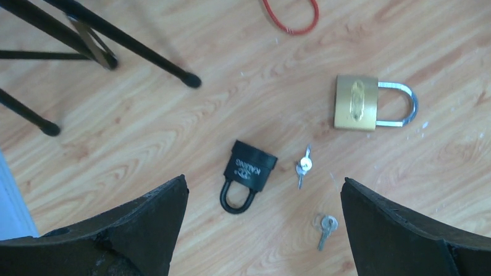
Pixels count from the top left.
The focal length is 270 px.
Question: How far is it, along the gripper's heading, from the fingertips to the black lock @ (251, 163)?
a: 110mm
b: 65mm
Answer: a

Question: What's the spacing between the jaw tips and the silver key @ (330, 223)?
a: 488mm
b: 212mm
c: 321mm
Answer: b

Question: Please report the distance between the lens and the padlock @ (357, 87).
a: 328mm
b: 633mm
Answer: a

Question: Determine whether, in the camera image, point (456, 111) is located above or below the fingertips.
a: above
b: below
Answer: a

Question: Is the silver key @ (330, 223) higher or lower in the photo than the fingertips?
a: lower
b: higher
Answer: a

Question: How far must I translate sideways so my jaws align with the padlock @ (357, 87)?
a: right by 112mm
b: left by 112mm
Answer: a

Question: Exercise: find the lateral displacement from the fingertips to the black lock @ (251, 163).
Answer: Left by 17mm

